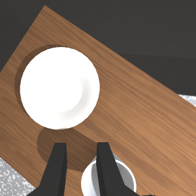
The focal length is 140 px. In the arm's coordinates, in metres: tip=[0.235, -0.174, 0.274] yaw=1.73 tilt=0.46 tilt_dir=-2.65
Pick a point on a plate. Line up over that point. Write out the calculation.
Plate: pixel (59, 88)
Going straight down, the gripper lands at: (95, 130)
Offset right in the picture ≈ -0.080 m
Offset up in the picture ≈ 0.095 m
Picture right, in the arm's axes = (cos(yaw), sin(yaw)) = (cos(1.73), sin(1.73)) = (-0.159, 0.987)
Picture up, in the arm's axes = (-sin(yaw), cos(yaw)) = (-0.987, -0.159)
Move = offset right × picture right + offset up × picture up = -0.080 × (-0.159, 0.987) + 0.095 × (-0.987, -0.159) = (-0.081, -0.094) m
New position = tip + move = (0.235, -0.174) + (-0.081, -0.094) = (0.154, -0.268) m
Distance to move = √((-0.081)² + (-0.094)²) = 0.124 m
Already lined up (within 0.02 m)? 0.124 ≥ 0.02, so no
